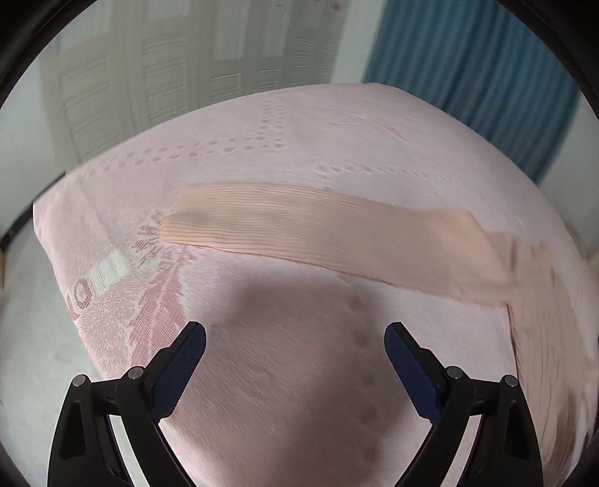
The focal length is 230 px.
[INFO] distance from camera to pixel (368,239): 20.3 cm
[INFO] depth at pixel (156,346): 12.7 cm
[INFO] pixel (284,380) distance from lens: 12.6 cm
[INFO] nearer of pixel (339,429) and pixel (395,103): pixel (339,429)
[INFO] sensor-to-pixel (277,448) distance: 9.9 cm
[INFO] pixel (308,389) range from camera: 12.4 cm
